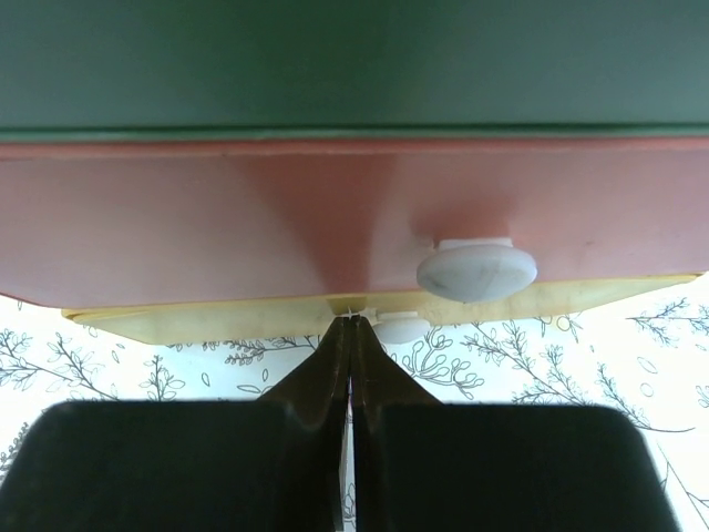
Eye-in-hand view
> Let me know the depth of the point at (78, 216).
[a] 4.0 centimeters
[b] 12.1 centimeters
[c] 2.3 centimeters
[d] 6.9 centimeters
d
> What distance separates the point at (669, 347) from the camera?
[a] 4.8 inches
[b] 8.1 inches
b
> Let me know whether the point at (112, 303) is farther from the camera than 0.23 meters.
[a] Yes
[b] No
b
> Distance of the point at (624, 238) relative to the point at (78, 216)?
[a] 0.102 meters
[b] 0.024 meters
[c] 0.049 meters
a
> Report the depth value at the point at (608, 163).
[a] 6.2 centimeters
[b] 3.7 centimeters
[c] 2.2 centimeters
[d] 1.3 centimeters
a
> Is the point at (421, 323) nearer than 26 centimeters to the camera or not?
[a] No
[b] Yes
b
